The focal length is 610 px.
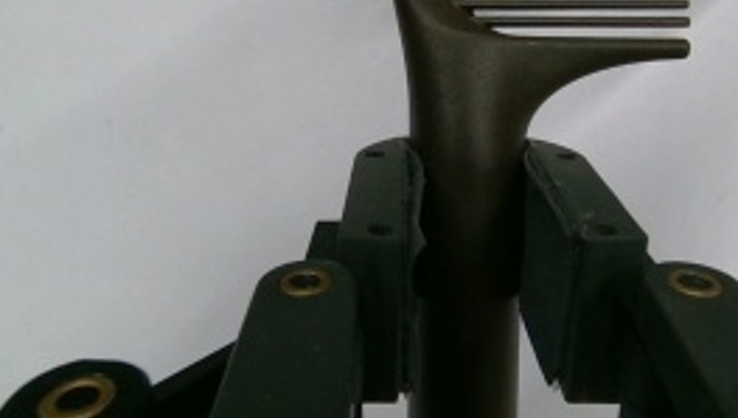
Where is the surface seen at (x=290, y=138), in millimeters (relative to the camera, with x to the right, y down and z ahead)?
(-26, -24, 206)

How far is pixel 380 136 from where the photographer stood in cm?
20.4

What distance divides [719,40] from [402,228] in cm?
19.4

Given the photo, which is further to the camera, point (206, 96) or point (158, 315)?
point (206, 96)

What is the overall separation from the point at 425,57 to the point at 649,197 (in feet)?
0.40

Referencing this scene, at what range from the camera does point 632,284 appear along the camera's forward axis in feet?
0.25

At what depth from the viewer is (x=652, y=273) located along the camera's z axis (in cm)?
7.2

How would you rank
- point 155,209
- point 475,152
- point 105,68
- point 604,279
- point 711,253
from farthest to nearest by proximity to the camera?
point 105,68, point 155,209, point 711,253, point 475,152, point 604,279

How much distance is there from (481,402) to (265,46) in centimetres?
16.6

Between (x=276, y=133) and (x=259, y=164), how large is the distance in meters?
0.01

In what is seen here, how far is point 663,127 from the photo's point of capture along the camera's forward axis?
0.20 meters

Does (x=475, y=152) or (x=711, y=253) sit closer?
(x=475, y=152)

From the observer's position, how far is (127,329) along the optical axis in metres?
0.18

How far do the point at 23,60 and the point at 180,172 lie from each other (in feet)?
0.27

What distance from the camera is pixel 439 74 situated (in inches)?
3.80

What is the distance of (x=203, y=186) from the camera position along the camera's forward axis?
0.20 m

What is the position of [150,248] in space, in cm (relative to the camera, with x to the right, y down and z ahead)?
(-6.6, 1.2, 19.2)

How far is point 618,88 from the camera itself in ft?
0.68

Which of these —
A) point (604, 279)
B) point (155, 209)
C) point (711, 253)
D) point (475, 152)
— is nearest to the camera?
point (604, 279)

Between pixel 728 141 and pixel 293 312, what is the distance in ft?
0.60

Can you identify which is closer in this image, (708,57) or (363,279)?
(363,279)

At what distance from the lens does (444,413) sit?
0.329ft

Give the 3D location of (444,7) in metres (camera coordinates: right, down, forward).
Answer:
(0.013, -0.033, 0.098)
